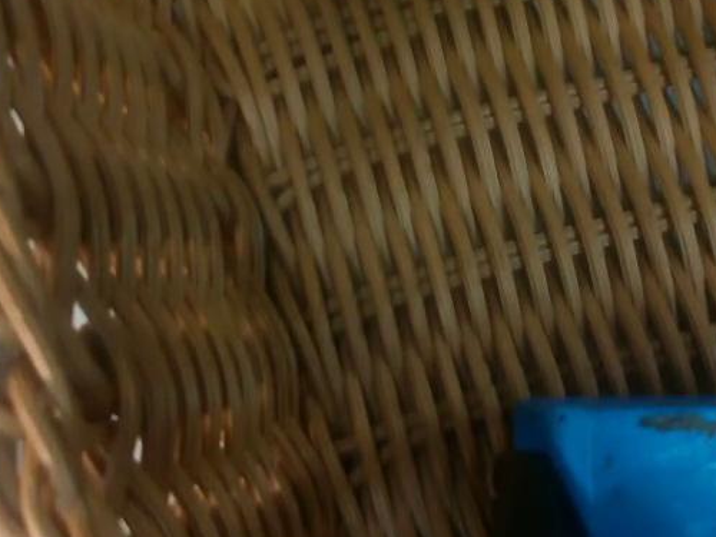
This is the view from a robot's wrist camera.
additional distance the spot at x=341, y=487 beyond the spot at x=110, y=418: 4.0 cm
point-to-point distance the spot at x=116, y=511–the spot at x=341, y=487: 5.2 cm
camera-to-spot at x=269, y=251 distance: 15.5 cm
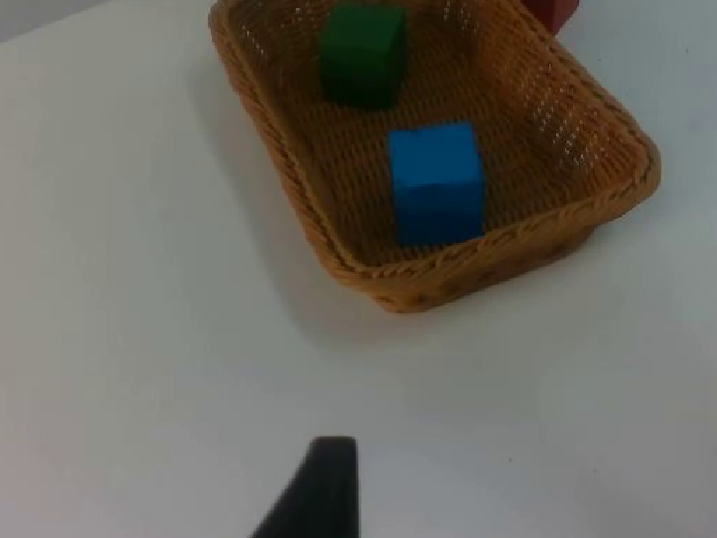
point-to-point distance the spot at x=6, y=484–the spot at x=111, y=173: 22.7 cm
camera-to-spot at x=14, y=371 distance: 49.5 cm
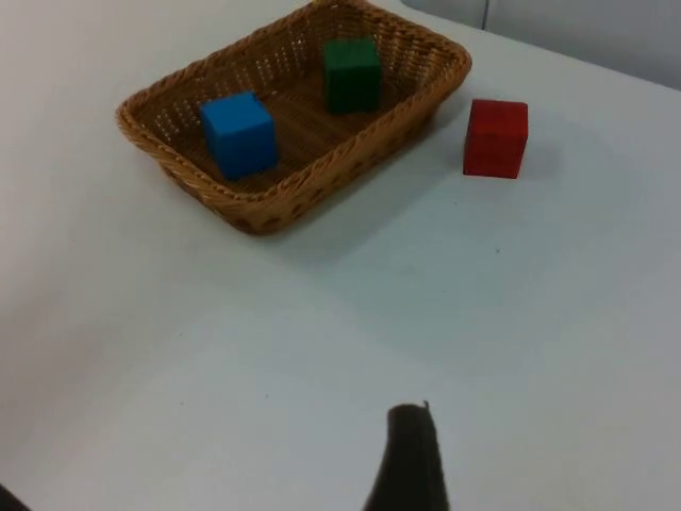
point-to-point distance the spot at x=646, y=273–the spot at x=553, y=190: 11.1 cm
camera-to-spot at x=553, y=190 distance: 58.0 cm
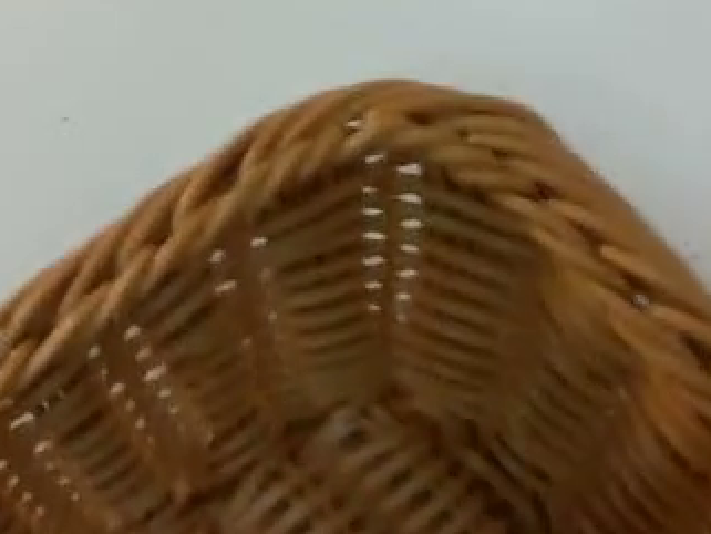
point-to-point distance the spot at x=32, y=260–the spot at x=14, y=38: 5.6 cm
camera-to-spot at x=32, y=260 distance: 29.1 cm
